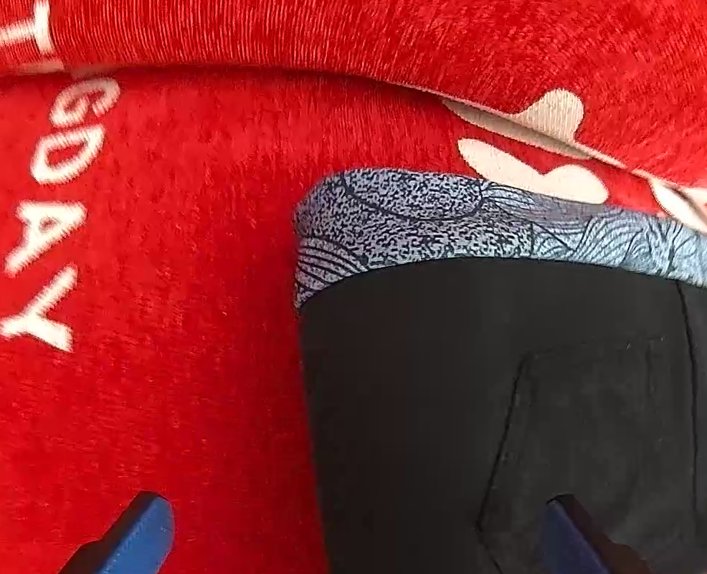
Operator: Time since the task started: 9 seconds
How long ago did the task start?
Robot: The task started 9 seconds ago.
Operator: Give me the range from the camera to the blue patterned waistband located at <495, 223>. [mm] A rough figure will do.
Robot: 136
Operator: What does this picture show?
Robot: A black garment with a blue patterned band lies on red fabric with pale lettering and shapes, with two blue-tipped gripper fingers at the bottom edge.
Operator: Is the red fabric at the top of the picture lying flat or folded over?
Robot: It is folded over.
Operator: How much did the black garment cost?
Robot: Can't tell from the photo.
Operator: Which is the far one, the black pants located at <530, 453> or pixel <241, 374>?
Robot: pixel <241, 374>
